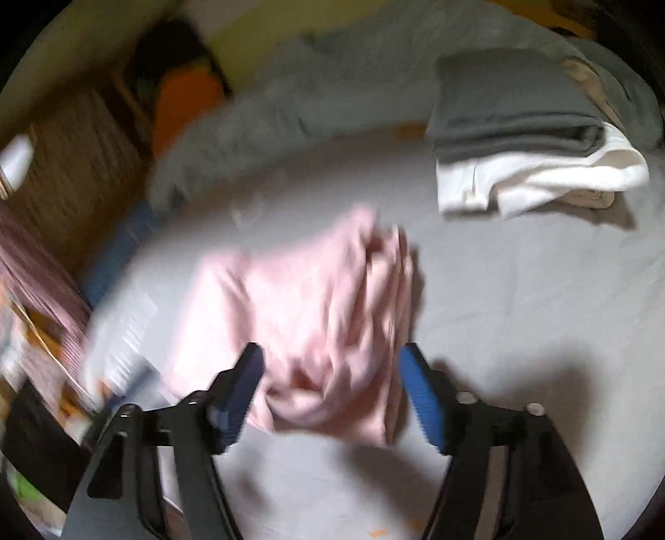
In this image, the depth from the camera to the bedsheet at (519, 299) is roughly fourteen centimetres.
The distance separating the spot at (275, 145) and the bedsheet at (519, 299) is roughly fifty-five centimetres.
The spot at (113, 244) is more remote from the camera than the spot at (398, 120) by twenty-seven centimetres.
